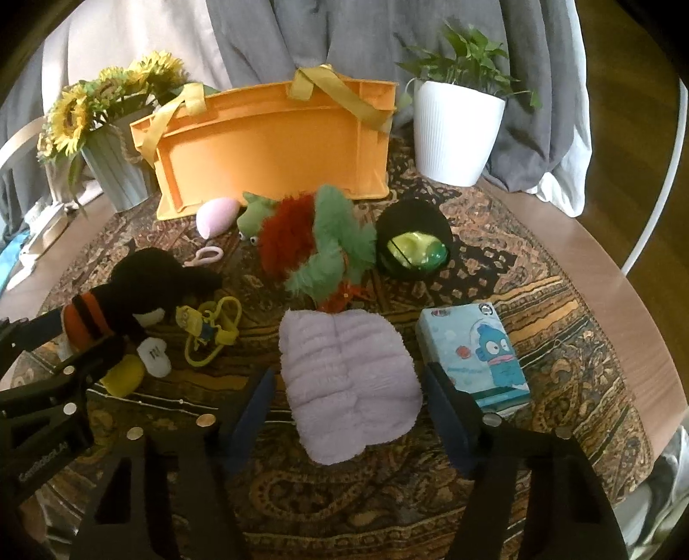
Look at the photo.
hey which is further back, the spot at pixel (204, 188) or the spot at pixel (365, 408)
The spot at pixel (204, 188) sits farther back.

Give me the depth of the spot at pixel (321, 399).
9.6 cm.

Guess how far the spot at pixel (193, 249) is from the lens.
Around 23.4 cm.

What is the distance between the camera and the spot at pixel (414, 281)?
20.8 cm, roughly.

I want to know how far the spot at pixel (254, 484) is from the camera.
Roughly 10.5 cm.

